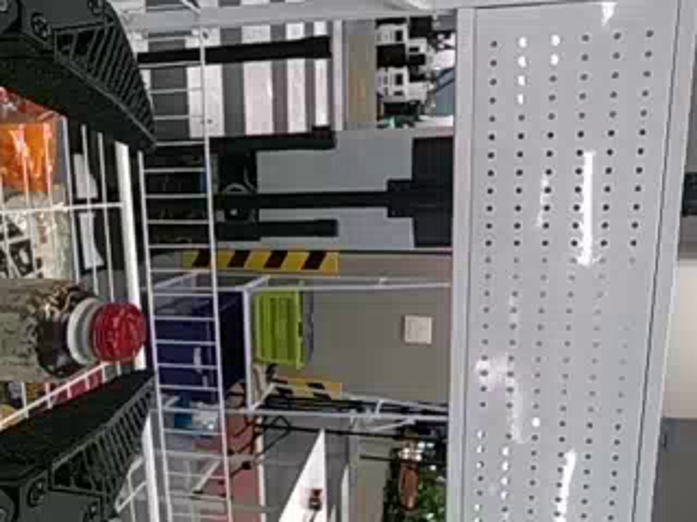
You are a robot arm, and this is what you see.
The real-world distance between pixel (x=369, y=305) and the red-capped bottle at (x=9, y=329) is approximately 1.96 metres.
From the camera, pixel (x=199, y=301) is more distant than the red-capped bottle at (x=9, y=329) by 1.80 metres.
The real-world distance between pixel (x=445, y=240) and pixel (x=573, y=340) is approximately 1.03 metres.
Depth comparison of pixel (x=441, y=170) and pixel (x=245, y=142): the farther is pixel (x=245, y=142).
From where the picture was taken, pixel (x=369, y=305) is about 2.21 metres away.
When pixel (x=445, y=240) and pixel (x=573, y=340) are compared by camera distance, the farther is pixel (x=445, y=240).
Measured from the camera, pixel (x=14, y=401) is 0.50 metres away.
